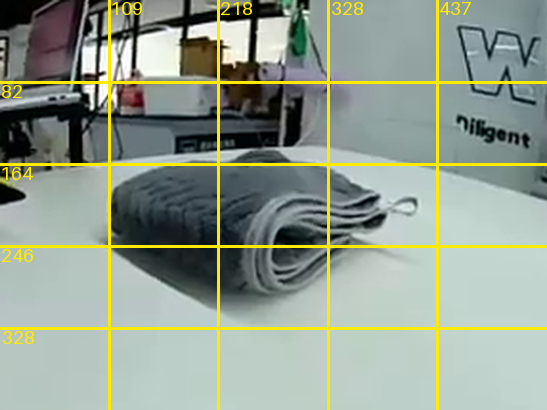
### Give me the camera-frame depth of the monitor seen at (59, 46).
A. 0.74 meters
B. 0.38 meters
A

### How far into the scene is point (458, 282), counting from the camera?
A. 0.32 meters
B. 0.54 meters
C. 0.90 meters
A

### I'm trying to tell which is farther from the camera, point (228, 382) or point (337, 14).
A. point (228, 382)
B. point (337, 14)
B

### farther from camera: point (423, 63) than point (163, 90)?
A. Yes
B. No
A

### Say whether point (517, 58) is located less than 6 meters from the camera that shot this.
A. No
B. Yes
B

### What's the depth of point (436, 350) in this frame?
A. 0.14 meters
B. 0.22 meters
B

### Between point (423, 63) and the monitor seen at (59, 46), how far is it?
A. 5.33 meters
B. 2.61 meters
B

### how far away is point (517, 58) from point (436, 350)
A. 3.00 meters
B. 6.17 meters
A

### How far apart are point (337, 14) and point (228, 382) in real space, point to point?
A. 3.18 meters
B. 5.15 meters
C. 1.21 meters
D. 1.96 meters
A

